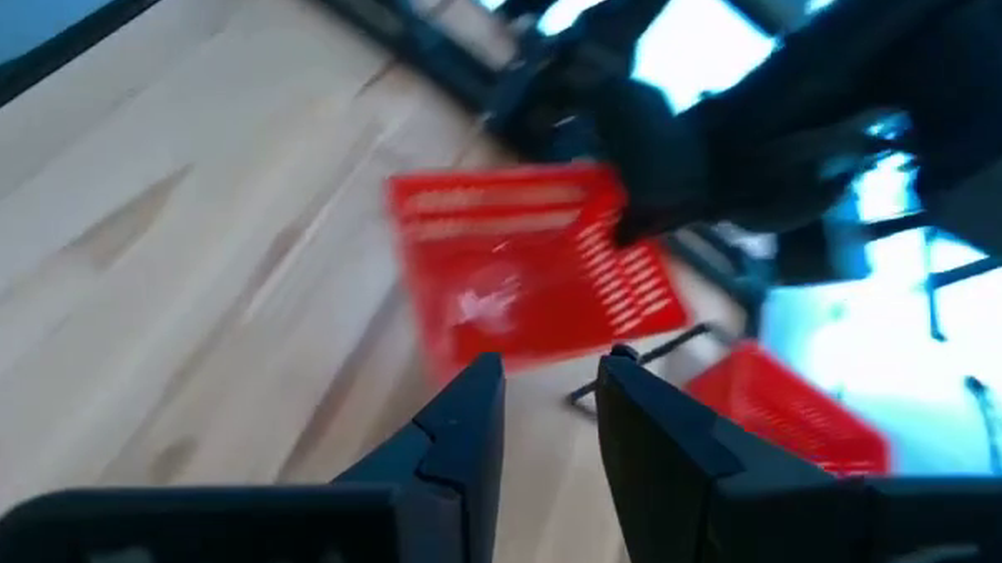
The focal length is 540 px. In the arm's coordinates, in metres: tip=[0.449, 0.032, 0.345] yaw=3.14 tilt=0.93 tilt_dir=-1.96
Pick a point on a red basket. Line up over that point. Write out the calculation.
Red basket: at (748, 386)
Where the gripper would land: (295, 504)
Error right in the image: about 0.304 m
Error up in the image: about 0.087 m
Image right, in the arm's axes = (cos(yaw), sin(yaw)) = (cos(3.14), sin(3.14)) = (-1.000, 0.002)
Image up, in the arm's axes = (-sin(yaw), cos(yaw)) = (-0.002, -1.000)
Move = error right * image right + error up * image up = 0.304 * (-1.000, 0.002) + 0.087 * (-0.002, -1.000) = (-0.304, -0.086) m
Goal = tip + move = (0.449, 0.032) + (-0.304, -0.086) = (0.145, -0.054) m
Distance to move = sqrt((-0.304)^2 + (-0.086)^2) = 0.316 m
Lined up to begin with (within 0.02 m)? 0.316 >= 0.02, so no
